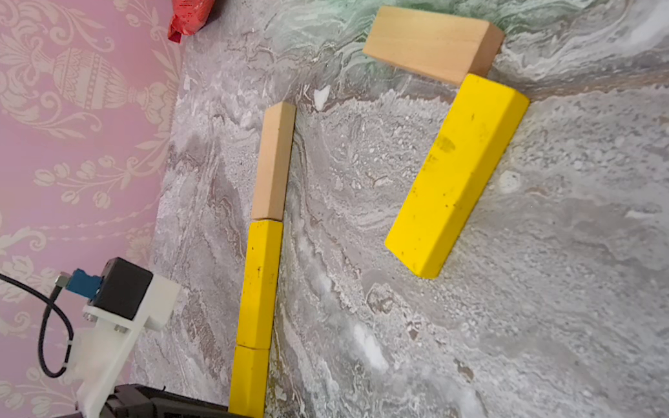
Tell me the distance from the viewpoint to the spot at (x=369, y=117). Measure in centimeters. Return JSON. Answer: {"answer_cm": 28.3}
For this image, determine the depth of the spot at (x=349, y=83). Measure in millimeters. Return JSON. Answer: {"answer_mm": 308}
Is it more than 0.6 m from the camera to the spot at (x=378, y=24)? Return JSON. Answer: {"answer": false}
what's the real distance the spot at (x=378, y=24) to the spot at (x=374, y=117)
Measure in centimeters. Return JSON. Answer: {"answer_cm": 5.2}
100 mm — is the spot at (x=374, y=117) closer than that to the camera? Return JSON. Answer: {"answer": false}
